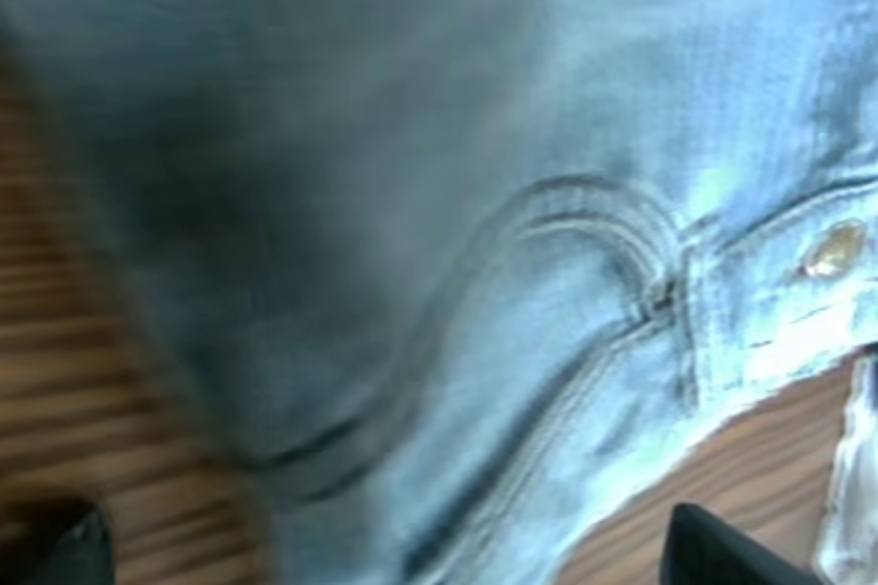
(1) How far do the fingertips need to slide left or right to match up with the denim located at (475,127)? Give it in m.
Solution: Right 0.014 m
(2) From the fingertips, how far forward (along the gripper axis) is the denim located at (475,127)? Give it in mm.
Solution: 44 mm
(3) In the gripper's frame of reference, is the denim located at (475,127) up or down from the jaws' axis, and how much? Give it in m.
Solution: Up 0.044 m
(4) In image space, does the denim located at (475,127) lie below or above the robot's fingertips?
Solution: Above
